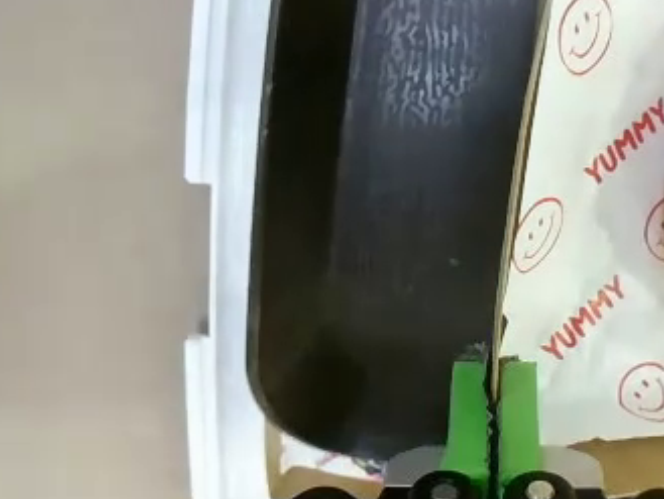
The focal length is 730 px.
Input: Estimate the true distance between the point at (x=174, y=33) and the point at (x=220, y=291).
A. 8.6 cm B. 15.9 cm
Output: B. 15.9 cm
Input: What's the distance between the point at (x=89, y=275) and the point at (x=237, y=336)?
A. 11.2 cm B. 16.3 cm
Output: A. 11.2 cm
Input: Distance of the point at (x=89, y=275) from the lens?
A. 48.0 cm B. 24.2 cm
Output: A. 48.0 cm
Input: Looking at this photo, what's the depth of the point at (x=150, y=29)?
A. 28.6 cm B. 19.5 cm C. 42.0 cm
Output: C. 42.0 cm
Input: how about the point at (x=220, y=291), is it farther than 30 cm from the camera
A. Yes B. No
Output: A. Yes
